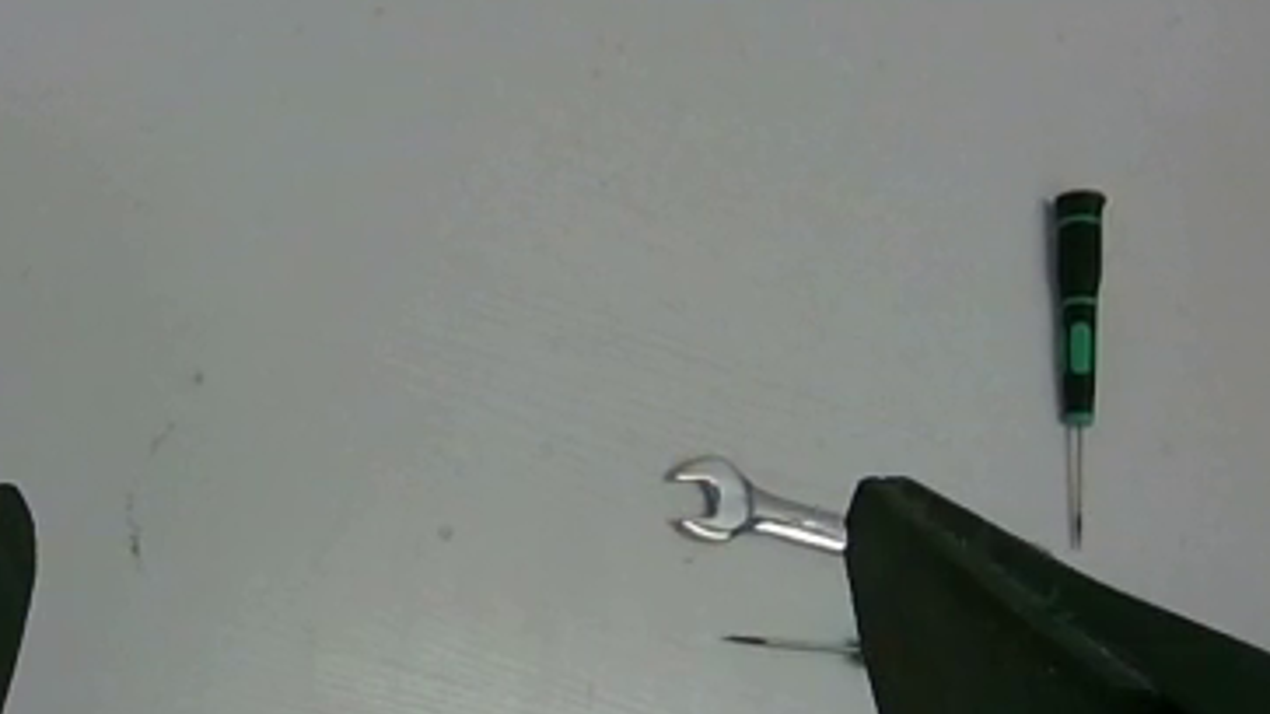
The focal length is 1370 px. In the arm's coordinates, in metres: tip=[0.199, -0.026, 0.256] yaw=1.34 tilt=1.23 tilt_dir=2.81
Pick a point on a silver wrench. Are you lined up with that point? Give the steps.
Silver wrench: pixel (739, 512)
Spot straight below the gripper: (205, 707)
Gap right in the image ≈ 0.174 m
Gap up in the image ≈ 0.068 m
Image right, in the arm's axes = (cos(yaw), sin(yaw)) = (cos(1.34), sin(1.34)) = (0.229, 0.973)
Image up, in the arm's axes = (-sin(yaw), cos(yaw)) = (-0.973, 0.229)
Move = gap right * image right + gap up * image up = 0.174 * (0.229, 0.973) + 0.068 * (-0.973, 0.229) = (-0.026, 0.185) m
New position = tip + move = (0.199, -0.026) + (-0.026, 0.185) = (0.173, 0.159) m
Distance to move = sqrt((-0.026)^2 + 0.185^2) = 0.187 m
Lined up (within 0.02 m)? 0.187 >= 0.02, so no
